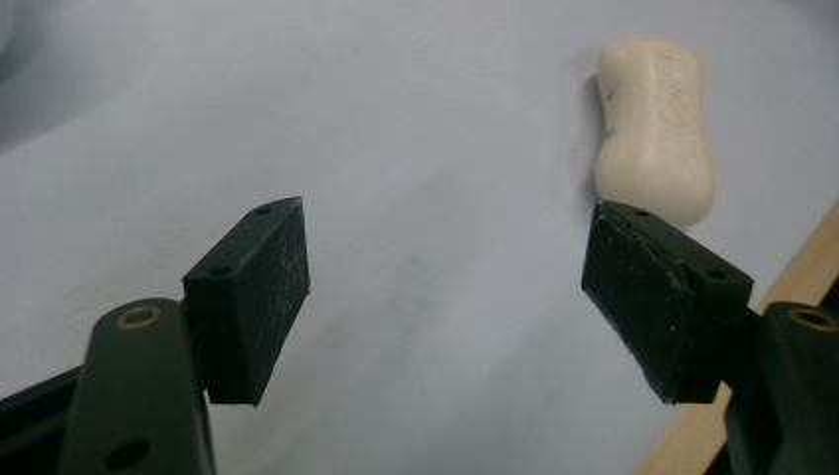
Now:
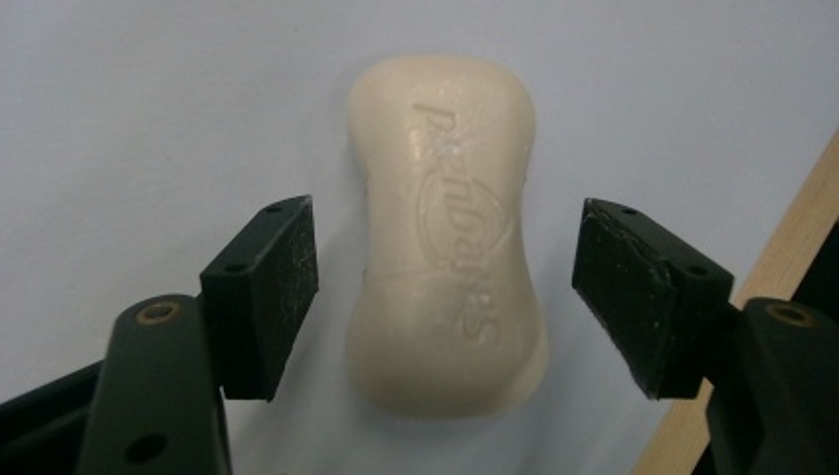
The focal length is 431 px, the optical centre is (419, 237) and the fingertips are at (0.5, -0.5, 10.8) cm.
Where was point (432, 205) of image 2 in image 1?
[663, 95]
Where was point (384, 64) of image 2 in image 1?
[628, 34]
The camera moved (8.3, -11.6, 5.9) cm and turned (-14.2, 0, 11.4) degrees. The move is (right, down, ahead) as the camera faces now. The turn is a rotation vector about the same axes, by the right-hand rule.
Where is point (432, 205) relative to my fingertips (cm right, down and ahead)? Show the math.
Same point in image 1: (663, 95)
Lens distortion: small
Without the rotation = (663, 95) rotated by (14.2, 0, -11.4) degrees = (648, -92)
Disparity in y = -92 − 205 = -297 px
Pixels from centre = -92 − 237 = -329 px
Depth = (focal length × move down − pixels from centre × move ahead) / disparity = (431 × (-11.6) − (-329) × 5.9) / (-297) = (-4999.6 − (-1941.1)) / (-297) = -3058.5 / (-297) = 10.3 cm
Right of the camera = (x − centre x) × depth / focal length = (432 − 419) × 10.3 / 431 = 0.3 cm
Down from the camera = (y − centre y) × depth / focal length = (205 − 237) × 10.3 / 431 = -0.8 cm
From the fingertips = (right, down, depth) − fingertips = (0.3, -0.8, 10.3) − (0.5, -0.5, 10.8) = (-0.2, -0.3, -0.5) cm
If I closed now, would that point be between the fingertips? yes
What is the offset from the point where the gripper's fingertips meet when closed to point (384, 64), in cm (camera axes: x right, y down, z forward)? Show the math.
Same point in image 1: (628, 34)
Lens distortion: small
Without the rotation = (628, 34) rotated by (14.2, 0, -11.4) degrees = (602, -165)
Disparity in y = -165 − 64 = -229 px
Pixels from centre = -165 − 237 = -402 px
Depth = (focal length × move down − pixels from centre × move ahead) / disparity = (431 × (-11.6) − (-402) × 5.9) / (-229) = (-4999.6 − (-2371.8)) / (-229) = -2627.8 / (-229) = 11.5 cm
Right of the camera = (x − centre x) × depth / focal length = (384 − 419) × 11.5 / 431 = -0.9 cm
Down from the camera = (y − centre y) × depth / focal length = (64 − 237) × 11.5 / 431 = -4.6 cm
From the fingertips = (right, down, depth) − fingertips = (-0.9, -4.6, 11.5) − (0.5, -0.5, 10.8) = (-1.4, -4.1, 0.7) cm
If I closed now, would that point be between the fingertips? no
